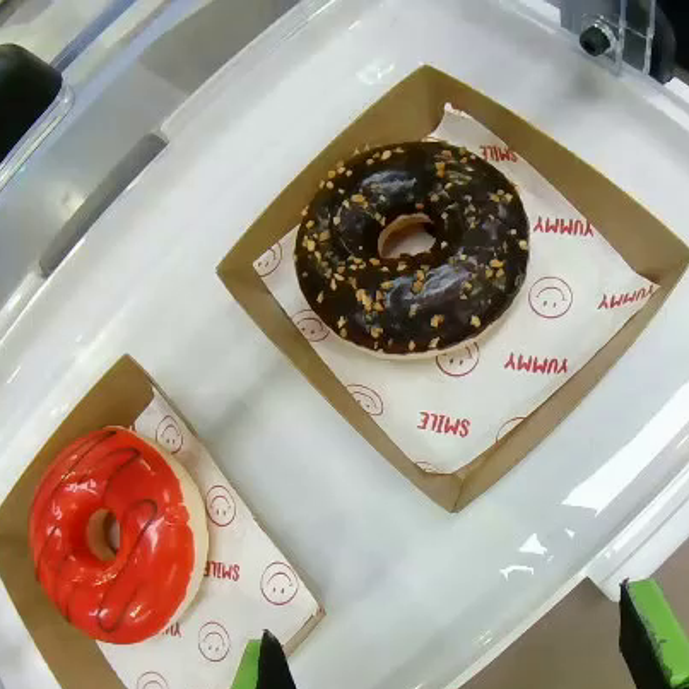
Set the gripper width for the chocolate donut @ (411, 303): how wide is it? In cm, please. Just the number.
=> 9.2
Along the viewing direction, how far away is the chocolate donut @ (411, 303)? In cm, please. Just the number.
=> 23.0
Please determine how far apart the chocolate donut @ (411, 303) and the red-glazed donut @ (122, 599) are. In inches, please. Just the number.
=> 6.5
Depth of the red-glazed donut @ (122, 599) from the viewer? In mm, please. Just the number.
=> 233
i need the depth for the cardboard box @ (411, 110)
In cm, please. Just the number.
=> 25.9
